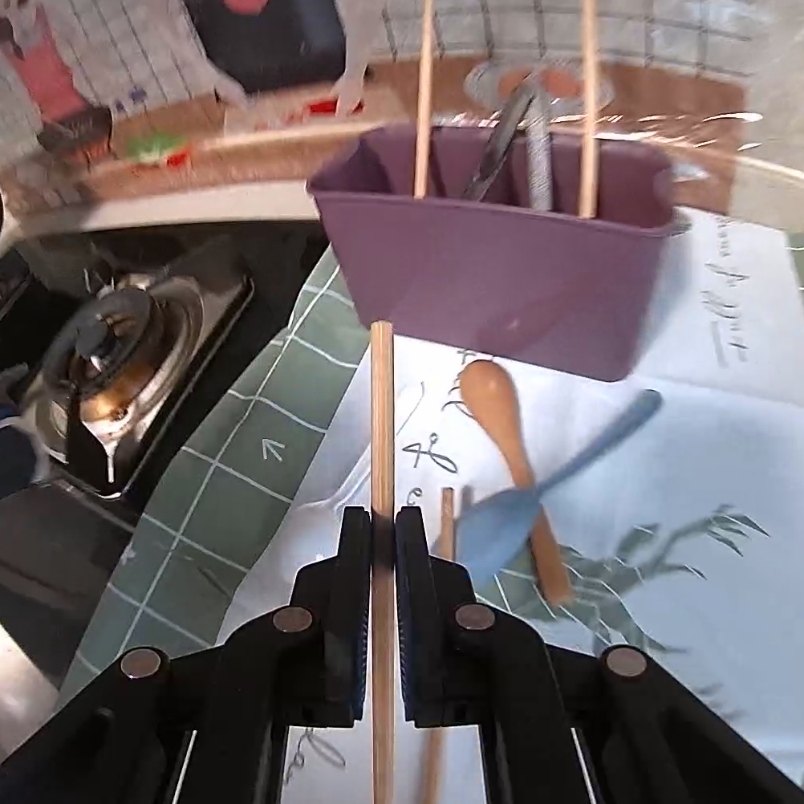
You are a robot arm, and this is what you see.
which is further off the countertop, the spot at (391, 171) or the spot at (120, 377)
the spot at (391, 171)
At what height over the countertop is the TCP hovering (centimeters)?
10.6 cm
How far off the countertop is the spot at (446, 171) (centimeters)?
7.9 cm
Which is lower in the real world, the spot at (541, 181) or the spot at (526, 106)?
the spot at (541, 181)
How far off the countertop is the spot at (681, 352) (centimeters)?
0.0 cm
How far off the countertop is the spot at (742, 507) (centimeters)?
0.0 cm
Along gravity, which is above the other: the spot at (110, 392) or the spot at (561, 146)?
the spot at (561, 146)
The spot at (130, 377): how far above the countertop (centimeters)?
1.9 cm
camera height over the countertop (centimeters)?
22.9 cm
